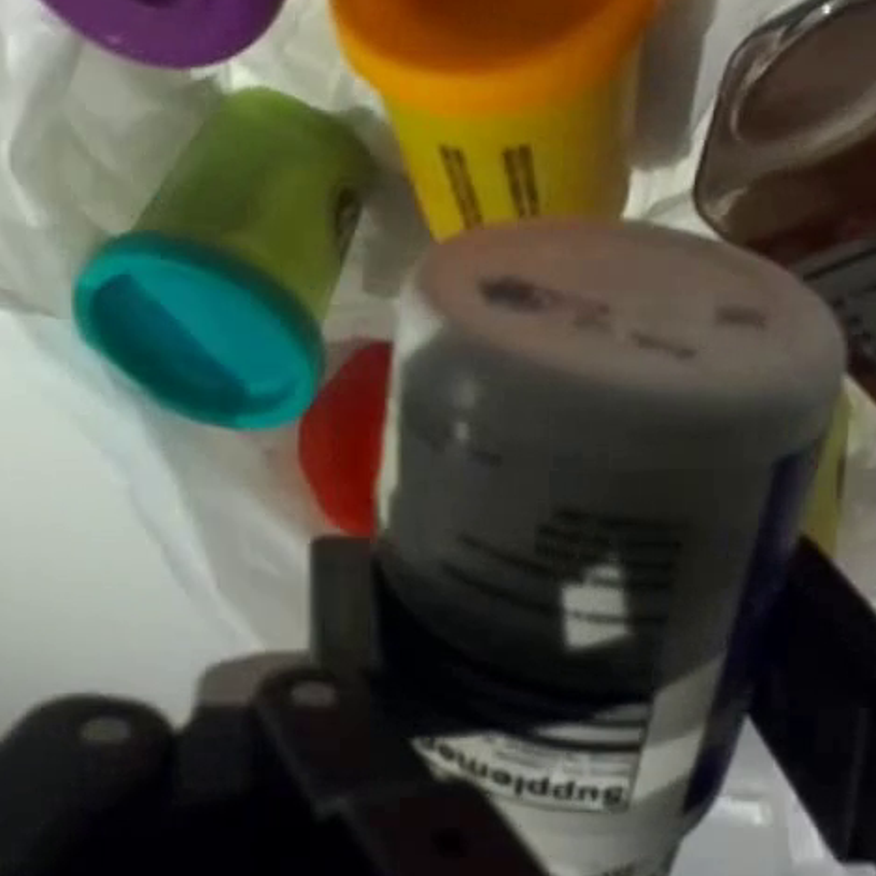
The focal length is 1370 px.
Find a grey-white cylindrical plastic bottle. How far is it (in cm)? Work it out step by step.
Pixel: (609, 497)
Endpoints: (380, 498), (758, 614)
Size in the image = √((758 − 380)² + (614 − 498)²) = 395 px
Real size ≈ 4.1 cm
Depth = focal length × real size ÷ size in the image = 1370 × 4.1 ÷ 395 = 14.2 cm
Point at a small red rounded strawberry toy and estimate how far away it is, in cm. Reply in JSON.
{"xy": [344, 434], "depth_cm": 31.1}
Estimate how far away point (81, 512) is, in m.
0.49
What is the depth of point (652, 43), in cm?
23.5
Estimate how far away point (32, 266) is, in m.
0.27
